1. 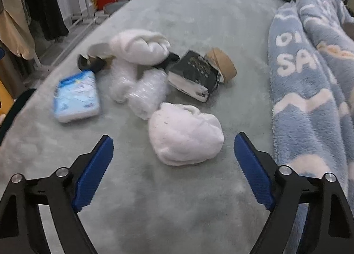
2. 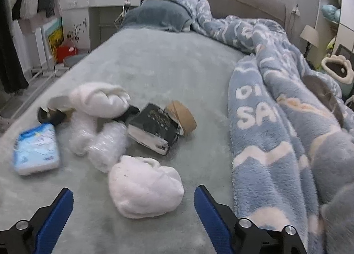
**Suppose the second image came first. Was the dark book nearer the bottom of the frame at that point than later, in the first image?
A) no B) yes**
B) yes

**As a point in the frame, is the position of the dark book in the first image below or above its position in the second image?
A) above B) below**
A) above

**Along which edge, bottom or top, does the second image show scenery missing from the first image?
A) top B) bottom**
A) top

